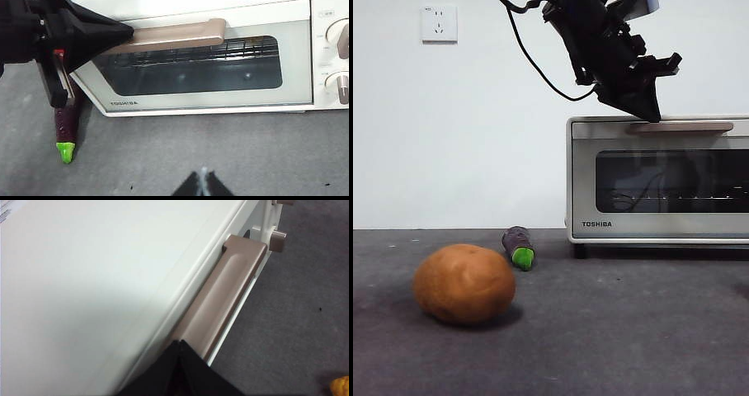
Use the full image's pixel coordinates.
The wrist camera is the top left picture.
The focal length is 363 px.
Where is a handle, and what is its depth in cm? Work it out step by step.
Location: (178, 35)
Opposite edges: (163, 26), (166, 49)
Size in pixels = sqrt((166 - 163)^2 + (49 - 26)^2) = 23 px
True size ≈ 2.4 cm
Depth = focal length * true size / size in pixels = 363 * 2.4 / 23 = 37.9 cm
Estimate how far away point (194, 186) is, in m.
0.113
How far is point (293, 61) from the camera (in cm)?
39.5
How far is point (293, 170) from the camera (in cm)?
44.5
